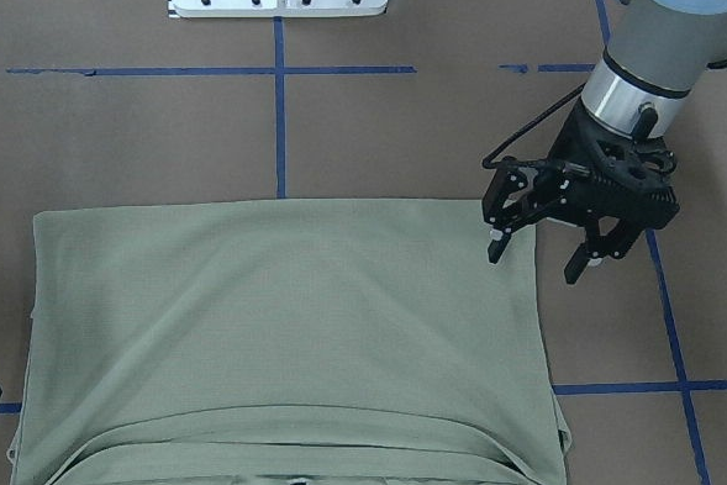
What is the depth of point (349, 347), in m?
0.84
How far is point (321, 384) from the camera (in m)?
0.83
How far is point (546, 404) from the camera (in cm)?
81.9
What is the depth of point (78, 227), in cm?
87.7
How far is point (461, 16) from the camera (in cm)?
105.0
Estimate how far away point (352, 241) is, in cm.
89.0
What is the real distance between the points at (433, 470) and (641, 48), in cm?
41.1
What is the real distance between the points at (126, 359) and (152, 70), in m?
0.37
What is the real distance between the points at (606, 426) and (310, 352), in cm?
30.0
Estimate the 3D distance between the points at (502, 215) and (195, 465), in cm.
36.6
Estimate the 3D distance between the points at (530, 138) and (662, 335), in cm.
26.5
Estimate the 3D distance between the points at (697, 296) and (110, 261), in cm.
61.2
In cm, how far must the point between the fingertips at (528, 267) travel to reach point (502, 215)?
7.1
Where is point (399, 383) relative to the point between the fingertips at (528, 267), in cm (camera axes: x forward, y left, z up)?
0.8, 12.5, -11.3
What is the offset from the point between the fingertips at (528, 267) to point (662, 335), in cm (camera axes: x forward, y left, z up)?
5.7, -15.0, -6.9
